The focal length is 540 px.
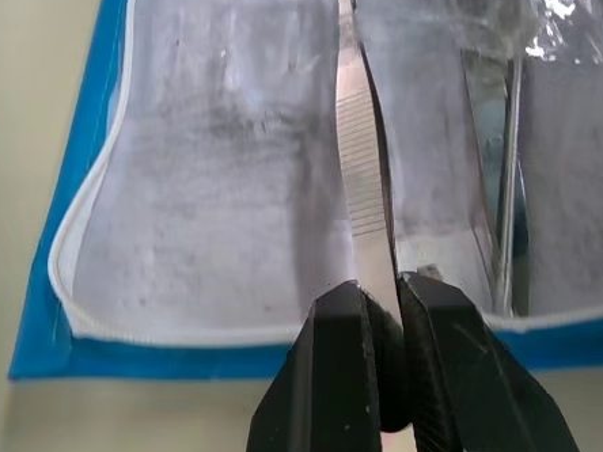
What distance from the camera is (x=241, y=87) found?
153mm

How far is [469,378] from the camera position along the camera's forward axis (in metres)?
0.06

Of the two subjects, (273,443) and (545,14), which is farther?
(545,14)

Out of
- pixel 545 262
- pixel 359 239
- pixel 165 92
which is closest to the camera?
pixel 359 239

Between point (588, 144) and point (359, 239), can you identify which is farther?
point (588, 144)

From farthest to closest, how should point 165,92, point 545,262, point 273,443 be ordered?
1. point 165,92
2. point 545,262
3. point 273,443

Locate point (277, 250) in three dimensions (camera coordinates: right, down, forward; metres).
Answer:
(-0.006, 0.006, 0.133)

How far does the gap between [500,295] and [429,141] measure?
0.140ft

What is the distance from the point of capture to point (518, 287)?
0.12 m

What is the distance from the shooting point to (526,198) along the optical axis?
126mm

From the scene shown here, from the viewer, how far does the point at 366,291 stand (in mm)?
89

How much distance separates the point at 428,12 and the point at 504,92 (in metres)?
0.03

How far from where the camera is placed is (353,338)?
7.2 centimetres

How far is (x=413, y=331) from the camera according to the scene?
78mm

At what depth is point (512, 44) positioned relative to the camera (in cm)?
14.4

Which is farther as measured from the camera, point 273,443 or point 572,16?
point 572,16

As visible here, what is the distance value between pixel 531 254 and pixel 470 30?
6.7 cm

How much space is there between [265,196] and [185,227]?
2.2 cm

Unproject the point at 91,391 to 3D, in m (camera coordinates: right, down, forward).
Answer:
(-0.051, 0.041, 0.132)

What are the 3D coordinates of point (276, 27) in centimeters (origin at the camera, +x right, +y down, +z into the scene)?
(-0.7, -5.7, 15.7)

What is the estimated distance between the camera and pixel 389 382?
8.2cm

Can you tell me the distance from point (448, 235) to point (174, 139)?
79 mm

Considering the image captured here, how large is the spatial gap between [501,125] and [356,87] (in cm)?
4.4
